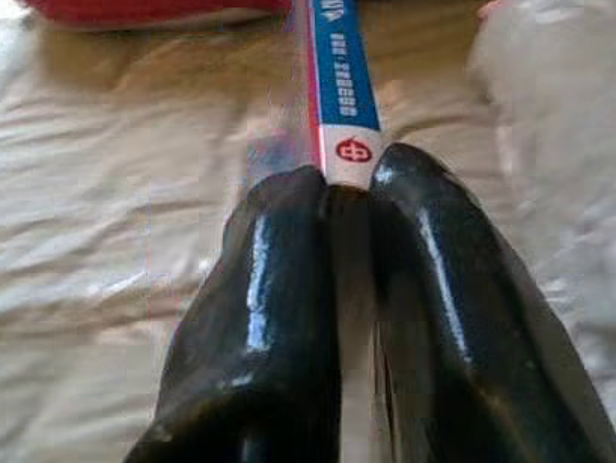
Determine whether point (42, 432) is positioned farther from the camera than point (464, 207). (Y/N) Y
Camera-to-point (298, 270) range (inches)? 2.5 in
quick check: point (547, 337) or point (461, 71) closer to cam? point (547, 337)
camera to point (24, 368) longer than camera to point (303, 236)? (Y/N) Y
